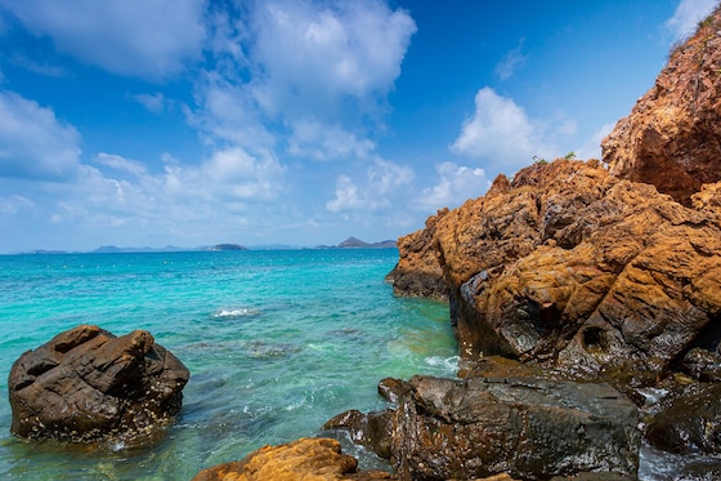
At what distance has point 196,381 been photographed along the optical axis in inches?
547

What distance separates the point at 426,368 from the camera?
14231 mm

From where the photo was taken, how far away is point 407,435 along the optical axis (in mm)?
7451

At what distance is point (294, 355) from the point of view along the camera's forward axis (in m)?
16.9

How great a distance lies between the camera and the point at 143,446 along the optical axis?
9.26 meters

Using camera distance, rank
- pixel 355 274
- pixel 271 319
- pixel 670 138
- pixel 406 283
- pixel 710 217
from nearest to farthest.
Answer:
pixel 710 217
pixel 670 138
pixel 271 319
pixel 406 283
pixel 355 274

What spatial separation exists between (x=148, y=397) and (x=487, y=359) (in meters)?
10.2

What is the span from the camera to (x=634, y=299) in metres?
10.9

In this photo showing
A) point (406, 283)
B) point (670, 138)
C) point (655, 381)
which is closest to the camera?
point (655, 381)

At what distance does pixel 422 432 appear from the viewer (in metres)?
7.25

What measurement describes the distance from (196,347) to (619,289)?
57.9 ft

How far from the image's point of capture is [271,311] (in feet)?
92.4

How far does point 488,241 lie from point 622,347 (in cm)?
838

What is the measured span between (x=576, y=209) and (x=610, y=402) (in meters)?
10.2

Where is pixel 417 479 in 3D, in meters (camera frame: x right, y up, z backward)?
(1.06, -4.38, -6.84)

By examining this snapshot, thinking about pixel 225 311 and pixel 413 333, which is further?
pixel 225 311

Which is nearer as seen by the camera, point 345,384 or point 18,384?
point 18,384

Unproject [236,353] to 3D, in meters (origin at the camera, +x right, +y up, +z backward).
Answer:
(-5.56, -5.12, -17.15)

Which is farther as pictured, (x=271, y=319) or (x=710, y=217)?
(x=271, y=319)

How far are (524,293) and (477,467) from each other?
6.97 metres

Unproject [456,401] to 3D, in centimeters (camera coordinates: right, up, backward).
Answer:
(190, -318, -734)

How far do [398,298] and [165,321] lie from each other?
1901 cm

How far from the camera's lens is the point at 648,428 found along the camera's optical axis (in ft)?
25.5
